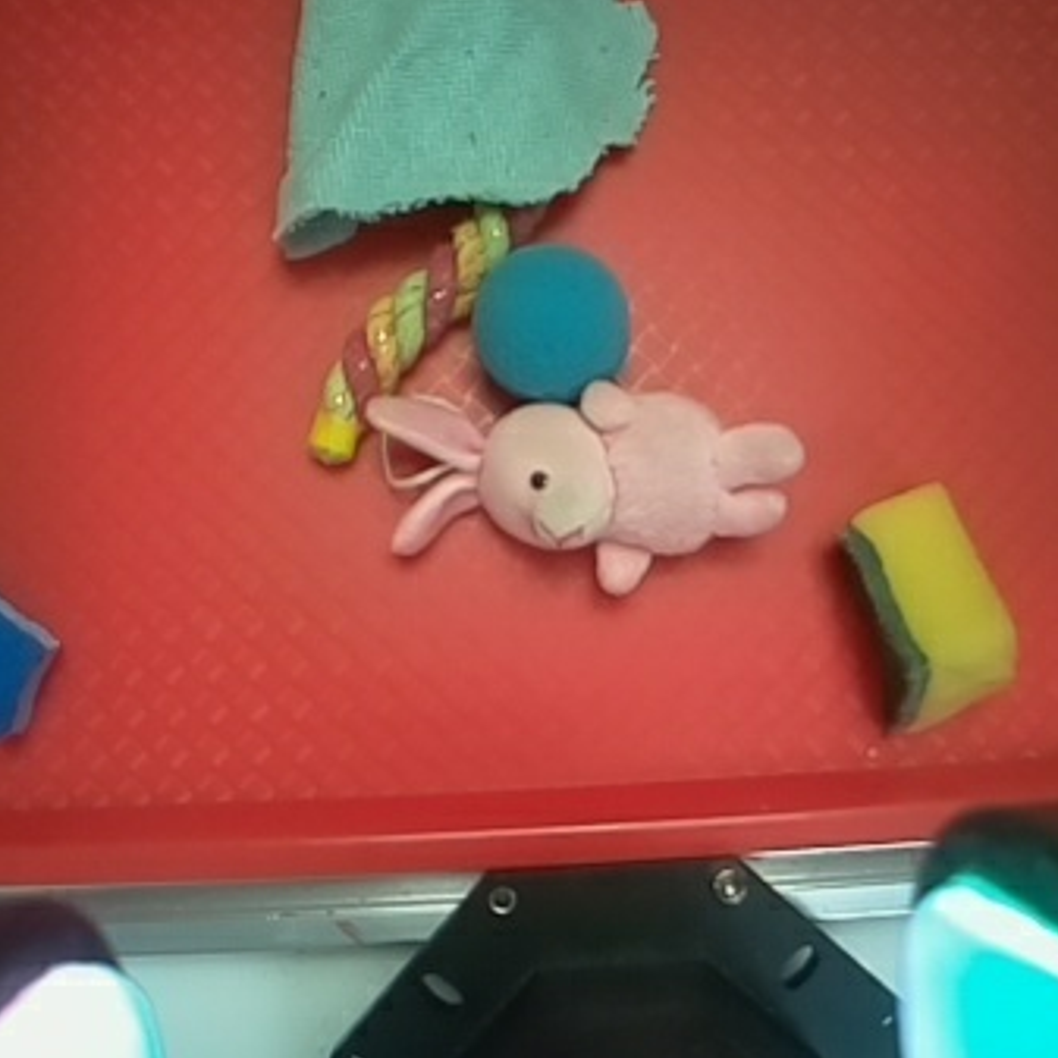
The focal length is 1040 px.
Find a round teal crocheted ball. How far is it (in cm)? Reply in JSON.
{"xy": [554, 321], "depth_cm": 27.8}
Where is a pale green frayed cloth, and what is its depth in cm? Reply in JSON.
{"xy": [453, 67], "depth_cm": 27.4}
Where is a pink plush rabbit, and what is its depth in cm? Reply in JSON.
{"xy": [610, 481], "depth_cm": 27.7}
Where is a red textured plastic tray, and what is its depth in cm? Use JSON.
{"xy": [908, 208], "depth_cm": 29.9}
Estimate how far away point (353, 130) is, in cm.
27.1
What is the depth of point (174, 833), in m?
0.275
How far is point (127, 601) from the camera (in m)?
0.285
